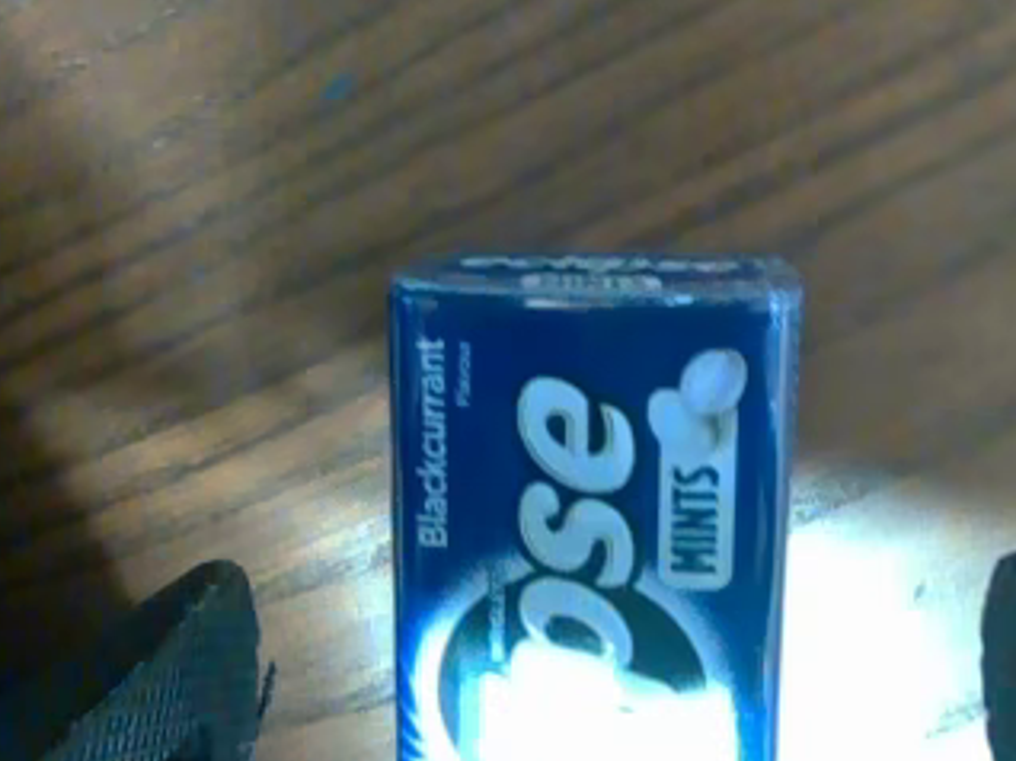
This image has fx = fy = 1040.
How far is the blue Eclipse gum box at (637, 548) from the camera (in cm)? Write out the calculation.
Real span: about 3.8 cm
Edges: (394, 548), (784, 548)
Apparent span = 784 - 394 = 390 px
Depth = focal length * real span / apparent span = 1040 * 3.8 / 390 = 10.1 cm
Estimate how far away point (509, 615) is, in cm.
10.0
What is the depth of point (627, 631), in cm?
9.9
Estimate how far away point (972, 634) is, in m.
0.12
